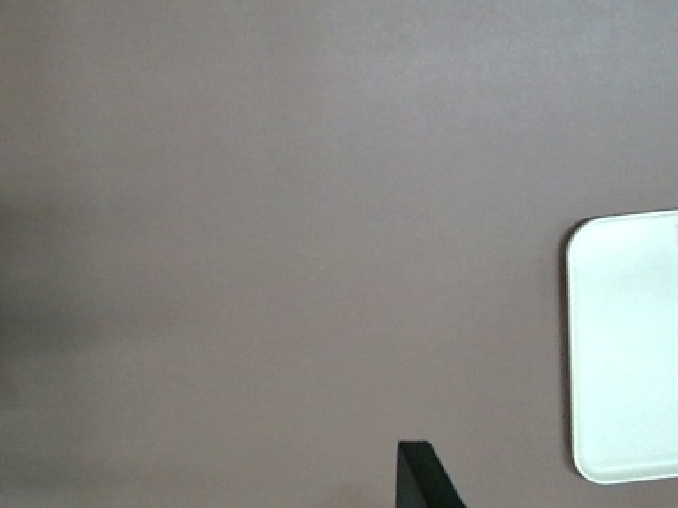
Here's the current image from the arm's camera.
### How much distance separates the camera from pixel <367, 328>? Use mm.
Somewhere near 632 millimetres.

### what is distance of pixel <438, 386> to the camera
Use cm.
Pixel <438, 386> sits about 65.4 centimetres away.

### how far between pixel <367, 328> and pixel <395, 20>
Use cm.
roughly 27.1 centimetres

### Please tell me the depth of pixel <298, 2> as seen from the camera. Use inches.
22.1 inches from the camera.

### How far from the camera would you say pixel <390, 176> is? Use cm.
Depth: 60.3 centimetres.

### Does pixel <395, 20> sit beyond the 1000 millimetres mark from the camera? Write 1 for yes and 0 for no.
0

